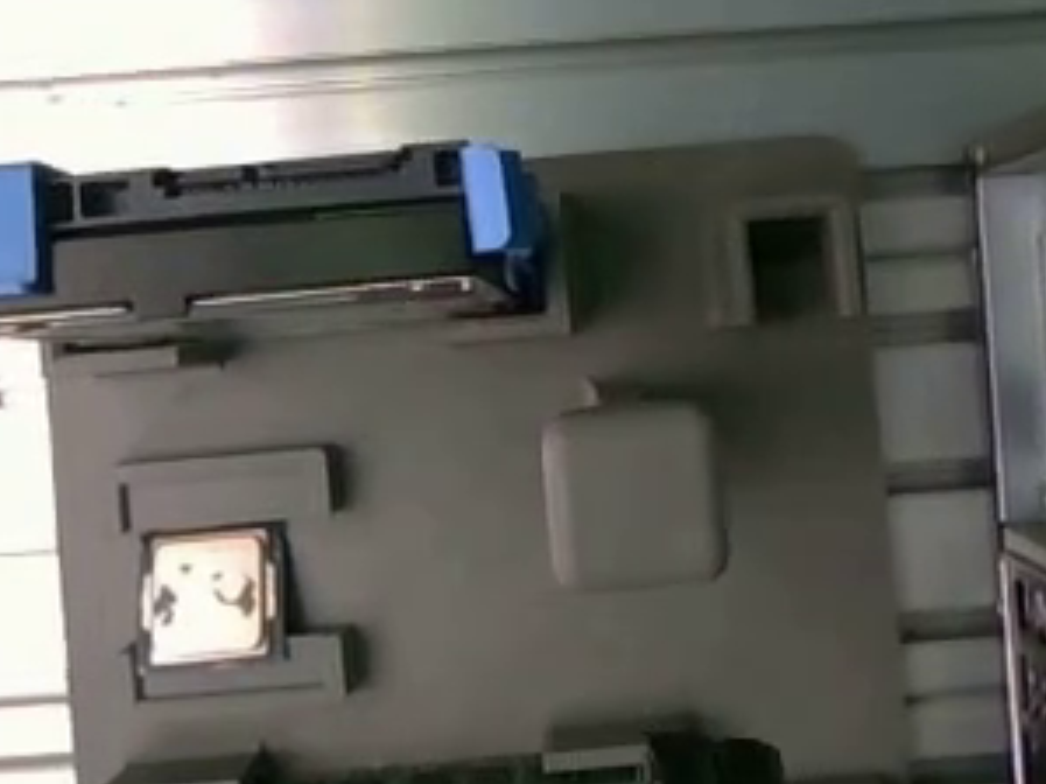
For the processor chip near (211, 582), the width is 0.033 meters.
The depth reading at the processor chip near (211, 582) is 0.353 meters.
